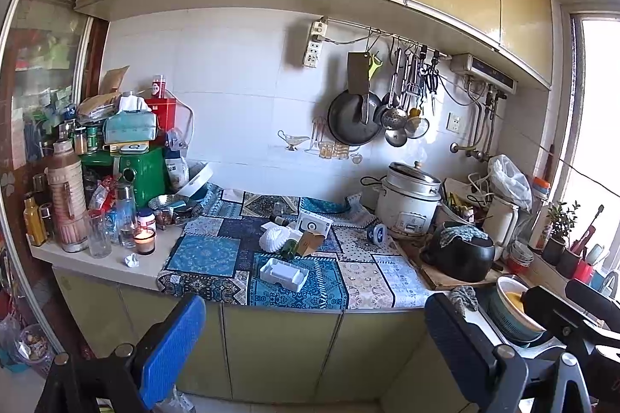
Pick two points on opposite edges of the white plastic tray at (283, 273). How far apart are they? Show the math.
Real span: about 12.4 cm
Opposite edges: (261, 266), (305, 282)
Span in pixels = sqrt((305 - 261)^2 + (282 - 266)^2) = 47 px
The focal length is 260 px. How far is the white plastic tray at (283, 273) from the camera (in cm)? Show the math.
Distance from the camera = focal length * real span / span in pixels = 260 * 12.4 / 47 = 68.6 cm
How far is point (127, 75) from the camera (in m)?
0.794
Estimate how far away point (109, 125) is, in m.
0.655
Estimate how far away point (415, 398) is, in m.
0.766
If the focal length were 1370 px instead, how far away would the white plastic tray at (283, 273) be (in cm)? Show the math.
Distance from the camera = focal length * real span / span in pixels = 1370 * 12.4 / 47 = 361.4 cm
